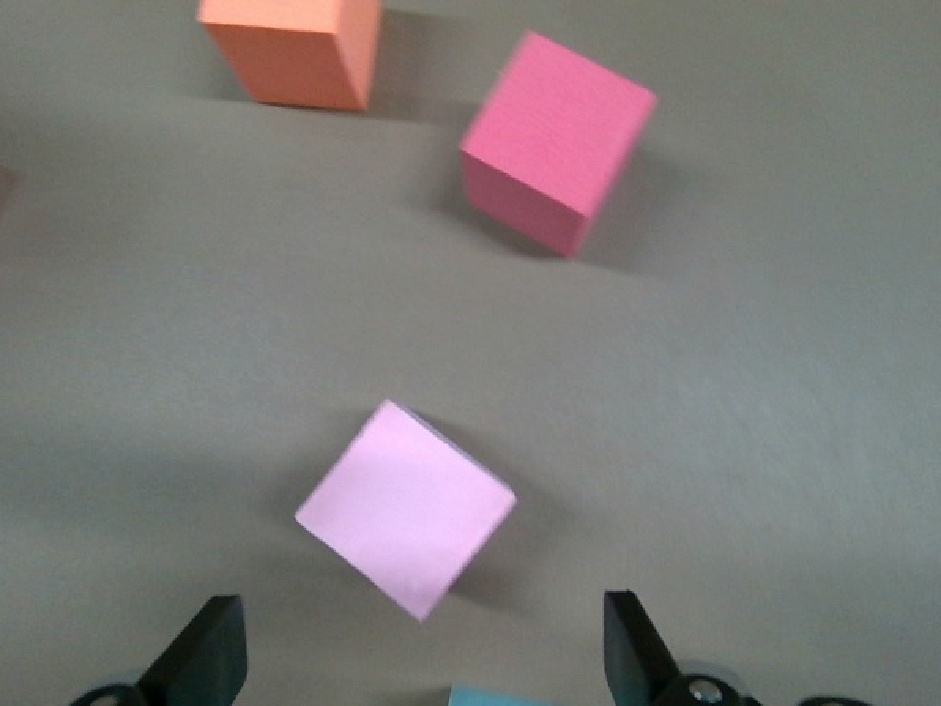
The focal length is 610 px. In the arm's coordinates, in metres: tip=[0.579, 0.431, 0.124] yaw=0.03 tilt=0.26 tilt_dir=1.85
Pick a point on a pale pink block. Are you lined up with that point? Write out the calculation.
Pale pink block: pixel (407, 508)
Going straight down, the gripper lands at: (447, 562)
Gap right in the picture ≈ -0.015 m
Gap up in the picture ≈ 0.020 m
Picture right, in the arm's axes = (cos(yaw), sin(yaw)) = (cos(0.03), sin(0.03)) = (1.000, 0.030)
Picture up, in the arm's axes = (-sin(yaw), cos(yaw)) = (-0.030, 1.000)
Move = gap right × picture right + gap up × picture up = -0.015 × (1.000, 0.030) + 0.020 × (-0.030, 1.000) = (-0.016, 0.020) m
Target = tip + move = (0.579, 0.431) + (-0.016, 0.020) = (0.563, 0.451) m
Distance to move = √((-0.016)² + 0.020²) = 0.026 m
Lined up (within 0.02 m)? 0.026 ≥ 0.02, so no
